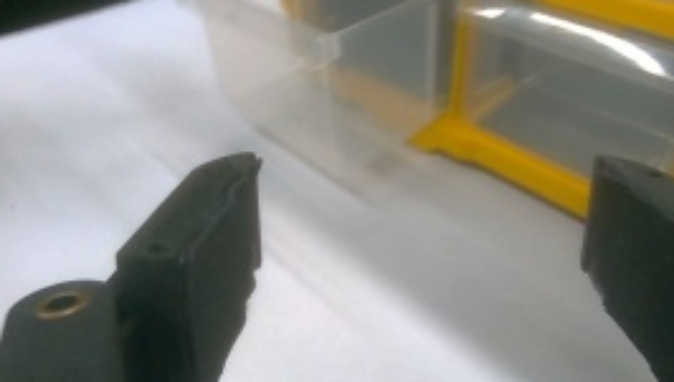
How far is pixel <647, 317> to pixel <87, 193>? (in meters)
0.303
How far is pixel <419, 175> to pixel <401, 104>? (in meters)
0.052
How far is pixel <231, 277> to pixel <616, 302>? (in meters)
0.062
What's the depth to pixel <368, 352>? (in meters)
0.232
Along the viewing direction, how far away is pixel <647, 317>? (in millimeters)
81
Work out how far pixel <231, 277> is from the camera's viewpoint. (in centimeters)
8.4
